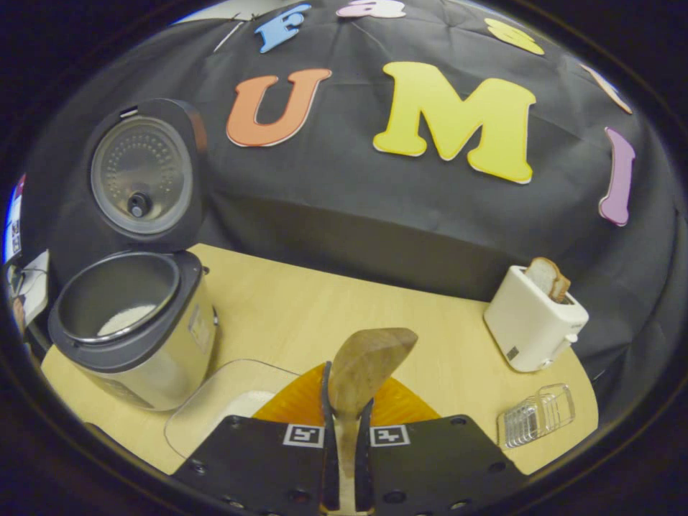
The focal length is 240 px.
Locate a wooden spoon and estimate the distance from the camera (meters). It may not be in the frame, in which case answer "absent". (363, 369), 0.082 metres
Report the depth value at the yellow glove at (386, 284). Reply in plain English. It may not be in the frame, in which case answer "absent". absent
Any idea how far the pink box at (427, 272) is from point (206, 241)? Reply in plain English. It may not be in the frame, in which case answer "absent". absent
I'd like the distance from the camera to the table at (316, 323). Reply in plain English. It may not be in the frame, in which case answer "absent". The camera sees the table at (316, 323) at a depth of 0.429 metres.
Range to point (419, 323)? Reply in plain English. The camera is separated from point (419, 323) by 0.457 metres.
